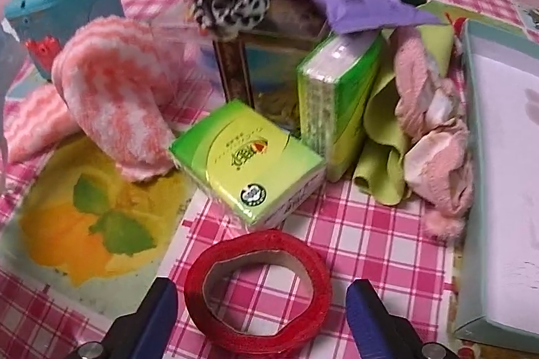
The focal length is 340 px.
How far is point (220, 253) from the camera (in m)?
0.138
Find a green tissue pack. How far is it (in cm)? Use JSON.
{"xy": [337, 74], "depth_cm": 12.3}
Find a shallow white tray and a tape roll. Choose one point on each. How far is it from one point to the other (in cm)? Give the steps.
Shallow white tray: pixel (537, 259), depth ≈ 13.0 cm
Tape roll: pixel (259, 247), depth ≈ 14.0 cm
Offset across the image ≈ 14.3 cm
Depth offset = 14.0 − 13.0 = 1.0 cm
Straight-line distance = √(offset across the image² + depth offset²) = √(14.3² + 1.0²) = 14.3 cm
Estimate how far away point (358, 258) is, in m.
0.148
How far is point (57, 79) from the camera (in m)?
0.159
